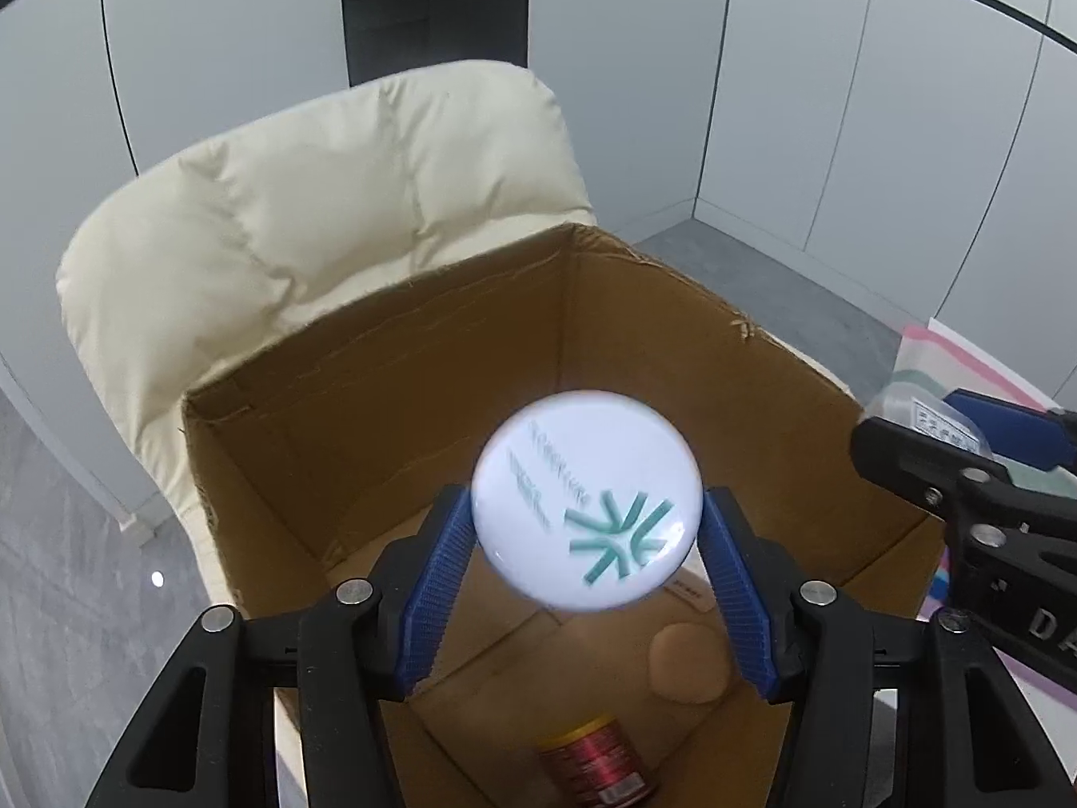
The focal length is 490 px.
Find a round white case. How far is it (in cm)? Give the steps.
Pixel: (588, 500)
Endpoints: (471, 509), (703, 493)
Apparent size = √((703 - 471)² + (509 - 493)²) = 233 px
Physical size ≈ 5.5 cm
Distance from the camera = focal length · physical size / apparent size = 490 · 5.5 / 233 = 11.6 cm
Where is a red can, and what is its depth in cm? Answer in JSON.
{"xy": [600, 768], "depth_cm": 22.1}
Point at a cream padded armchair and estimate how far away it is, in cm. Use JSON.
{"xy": [308, 208], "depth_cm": 35.2}
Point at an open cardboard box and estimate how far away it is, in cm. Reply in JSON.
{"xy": [396, 392], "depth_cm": 31.1}
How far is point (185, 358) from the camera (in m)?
0.274
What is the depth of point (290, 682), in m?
0.061
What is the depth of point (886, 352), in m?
1.226
